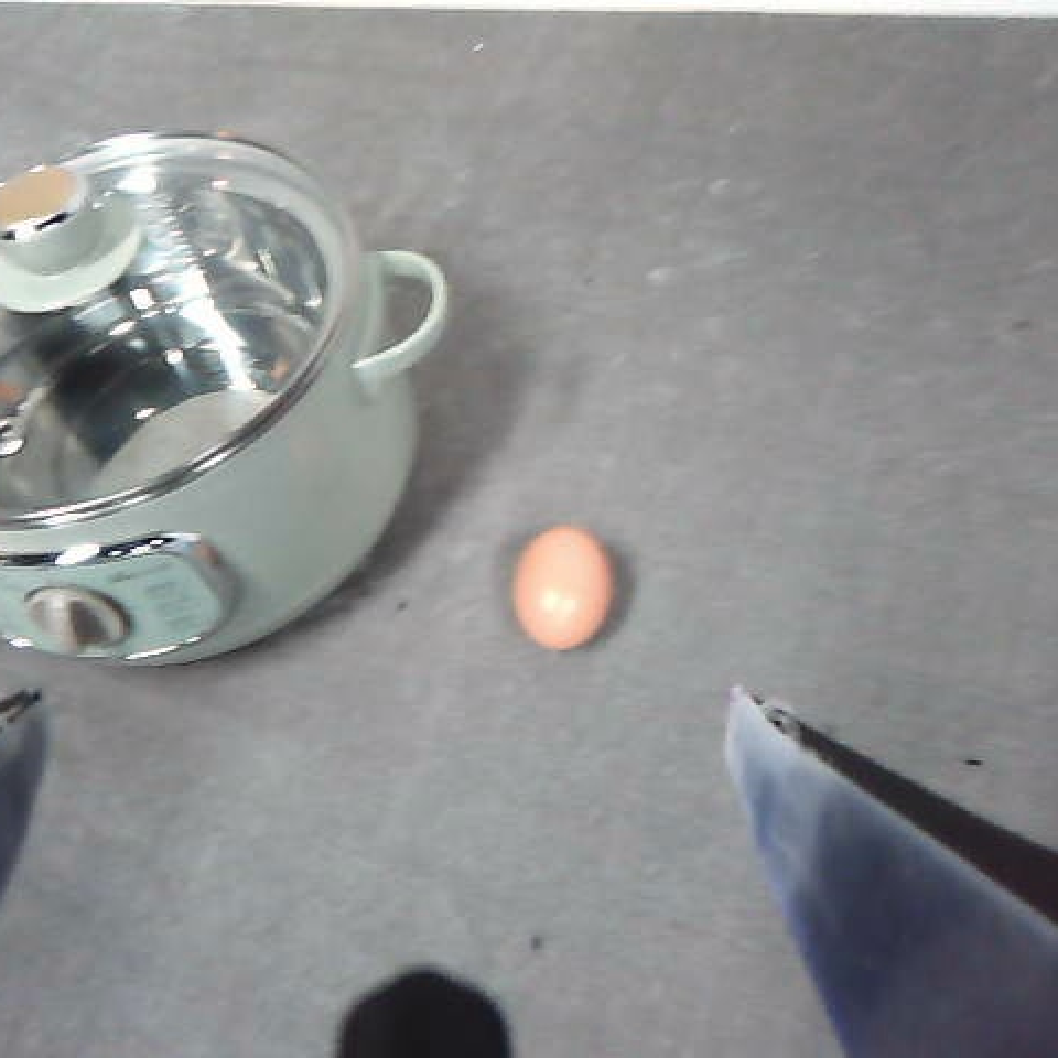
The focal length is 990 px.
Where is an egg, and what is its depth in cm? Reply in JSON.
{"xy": [563, 583], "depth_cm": 43.1}
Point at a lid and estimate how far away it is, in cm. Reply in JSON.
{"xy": [113, 318], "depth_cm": 51.4}
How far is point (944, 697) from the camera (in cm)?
40.7
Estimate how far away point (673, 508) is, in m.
0.48
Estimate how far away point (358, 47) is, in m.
0.77
